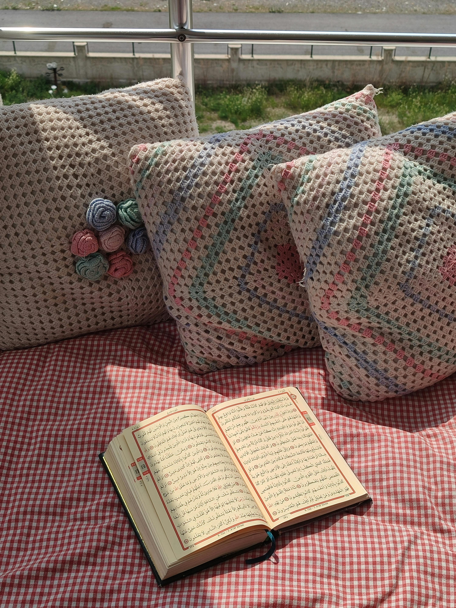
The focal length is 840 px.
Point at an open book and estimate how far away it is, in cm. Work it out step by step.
Pixel: (225, 478)
Edge pixels: (121, 501), (339, 452)
Size in the image = √((339 - 121)² + (501 - 452)²) = 223 px
Real size ≈ 29.2 cm
Depth = focal length · real size / size in the image = 840 · 29.2 / 223 = 110.0 cm
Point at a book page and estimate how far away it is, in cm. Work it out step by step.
Pixel: (284, 454)
Edge pixels: (233, 399), (330, 504)
Size in the image = √((330 - 233)² + (504 - 399)²) = 143 px
Real size ≈ 19.4 cm
Depth = focal length · real size / size in the image = 840 · 19.4 / 143 = 114.0 cm
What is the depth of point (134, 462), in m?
1.103
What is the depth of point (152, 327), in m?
1.386
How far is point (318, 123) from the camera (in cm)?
129.0
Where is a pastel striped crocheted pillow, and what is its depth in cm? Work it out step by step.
Pixel: (236, 231)
Edge pixels: (197, 372), (268, 124)
Size in the image = √((268 - 197)² + (372 - 124)²) = 258 px
Real size ≈ 37.8 cm
Depth = focal length · real size / size in the image = 840 · 37.8 / 258 = 123.1 cm
